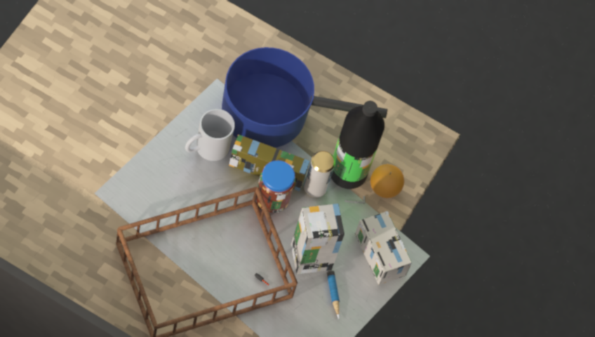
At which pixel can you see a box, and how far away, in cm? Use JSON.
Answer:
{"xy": [383, 248], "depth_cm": 440.2}

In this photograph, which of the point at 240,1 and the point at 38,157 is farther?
the point at 240,1

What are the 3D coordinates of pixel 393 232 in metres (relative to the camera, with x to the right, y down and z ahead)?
(0.209, 0.140, 4.422)

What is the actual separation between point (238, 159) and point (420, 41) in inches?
52.38

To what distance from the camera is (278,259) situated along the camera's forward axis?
174.21 inches

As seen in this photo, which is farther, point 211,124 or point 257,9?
point 257,9

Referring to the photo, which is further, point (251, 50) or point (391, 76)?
point (391, 76)

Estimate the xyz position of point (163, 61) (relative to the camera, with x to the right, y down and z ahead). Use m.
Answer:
(-0.305, -0.244, 4.621)

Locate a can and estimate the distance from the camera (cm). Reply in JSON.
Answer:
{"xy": [319, 173], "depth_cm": 440.7}

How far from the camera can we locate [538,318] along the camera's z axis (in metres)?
5.348

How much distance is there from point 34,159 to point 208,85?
17.15 inches

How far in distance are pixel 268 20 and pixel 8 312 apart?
1614 millimetres

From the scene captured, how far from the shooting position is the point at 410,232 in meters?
5.411

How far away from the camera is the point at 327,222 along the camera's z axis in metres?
4.279

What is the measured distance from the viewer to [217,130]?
454.6 centimetres

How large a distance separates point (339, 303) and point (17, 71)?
0.898m

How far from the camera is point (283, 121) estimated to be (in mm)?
4586

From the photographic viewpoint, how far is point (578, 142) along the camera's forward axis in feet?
18.371

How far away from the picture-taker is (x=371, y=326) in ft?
17.307
